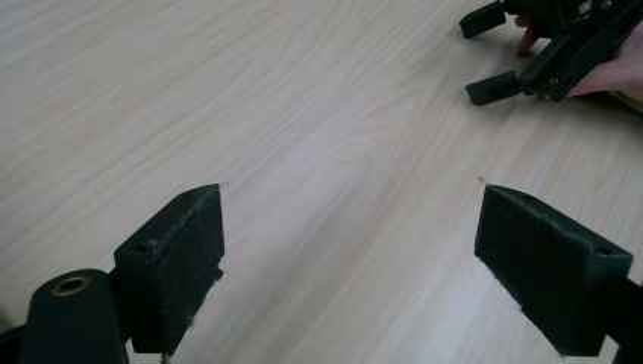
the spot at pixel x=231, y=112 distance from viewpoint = 274 mm
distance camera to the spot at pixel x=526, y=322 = 221 mm
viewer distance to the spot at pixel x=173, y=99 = 274 mm
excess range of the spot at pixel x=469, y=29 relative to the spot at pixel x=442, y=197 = 85 mm
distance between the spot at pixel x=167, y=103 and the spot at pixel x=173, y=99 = 6 mm
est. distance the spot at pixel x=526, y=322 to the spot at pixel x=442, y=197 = 101 mm
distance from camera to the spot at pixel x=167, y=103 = 271 mm
